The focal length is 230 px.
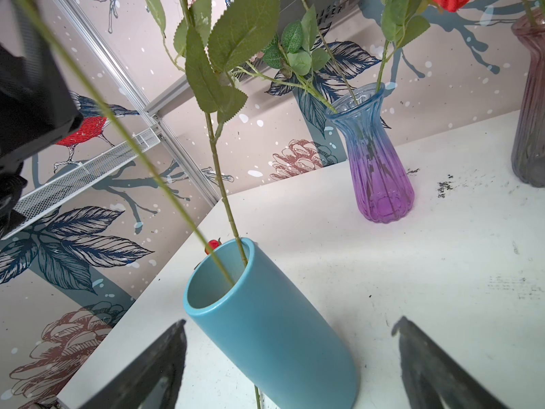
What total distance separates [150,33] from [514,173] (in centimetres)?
98.5

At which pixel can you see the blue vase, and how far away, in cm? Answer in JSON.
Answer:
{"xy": [271, 340], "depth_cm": 18.7}

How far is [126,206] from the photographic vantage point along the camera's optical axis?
0.83m

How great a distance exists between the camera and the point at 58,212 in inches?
27.53

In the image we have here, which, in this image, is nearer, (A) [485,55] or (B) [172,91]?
(A) [485,55]

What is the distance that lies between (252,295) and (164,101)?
84.6 centimetres

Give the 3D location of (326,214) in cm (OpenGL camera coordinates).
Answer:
(13.3, -2.2, -55.1)

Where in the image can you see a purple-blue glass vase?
(378,166)

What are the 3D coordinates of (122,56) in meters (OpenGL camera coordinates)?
(-0.510, 0.477, -0.832)

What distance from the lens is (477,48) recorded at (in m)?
0.45

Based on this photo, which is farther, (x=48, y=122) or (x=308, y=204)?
(x=308, y=204)

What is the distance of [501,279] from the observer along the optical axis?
0.26m

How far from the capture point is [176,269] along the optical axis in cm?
75.3

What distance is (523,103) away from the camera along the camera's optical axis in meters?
0.29

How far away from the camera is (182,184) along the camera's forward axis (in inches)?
39.36

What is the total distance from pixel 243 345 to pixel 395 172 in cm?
34.6

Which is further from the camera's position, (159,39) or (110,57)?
(110,57)

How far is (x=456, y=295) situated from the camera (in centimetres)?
27.4

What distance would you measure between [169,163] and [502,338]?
103.7 centimetres
